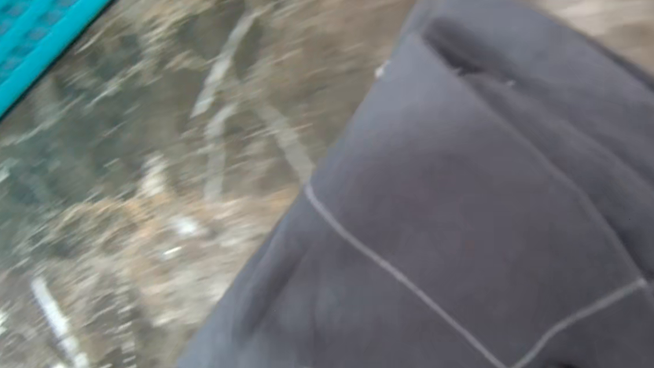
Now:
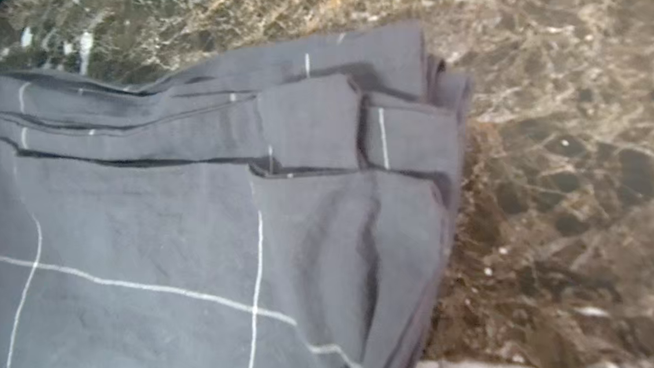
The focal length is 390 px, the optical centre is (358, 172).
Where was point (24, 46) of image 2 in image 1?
out of view
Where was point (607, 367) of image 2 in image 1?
out of view
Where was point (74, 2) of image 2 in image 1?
out of view
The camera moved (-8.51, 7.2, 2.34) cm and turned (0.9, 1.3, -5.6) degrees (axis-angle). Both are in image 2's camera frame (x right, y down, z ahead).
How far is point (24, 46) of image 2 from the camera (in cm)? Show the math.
Same point in image 1: out of view, so can't triangulate
Depth ≈ 19.8 cm
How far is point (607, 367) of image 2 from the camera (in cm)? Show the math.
Same point in image 1: out of view, so can't triangulate
Depth ≈ 10.0 cm
